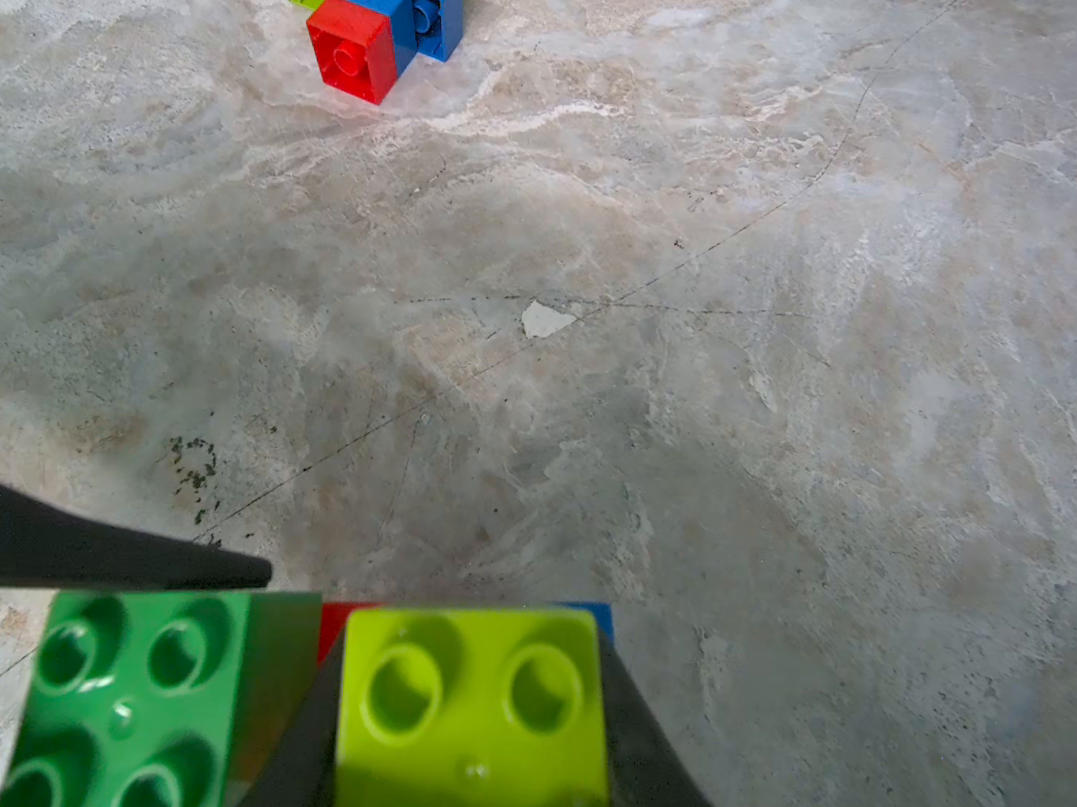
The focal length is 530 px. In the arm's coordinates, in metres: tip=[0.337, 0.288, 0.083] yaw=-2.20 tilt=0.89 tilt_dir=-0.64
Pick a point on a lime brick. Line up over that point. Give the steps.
Lime brick: at (471, 690)
Going straight down, the gripper lands at: (463, 641)
Gap right in the image ≈ 0.000 m
Gap up in the image ≈ -0.003 m
Image right, in the arm's axes = (cos(yaw), sin(yaw)) = (cos(-2.20), sin(-2.20)) = (-0.589, -0.808)
Image up, in the arm's axes = (-sin(yaw), cos(yaw)) = (0.808, -0.589)
Move = gap right * image right + gap up * image up = 0.000 * (-0.589, -0.808) + (-0.003) * (0.808, -0.589) = (-0.002, 0.002) m
New position = tip + move = (0.337, 0.288) + (-0.002, 0.002) = (0.335, 0.290) m
Length of the move = sqrt((-0.002)^2 + 0.002^2) = 0.003 m
Lined up before the move (within 0.02 m)? 0.003 < 0.02, so yes
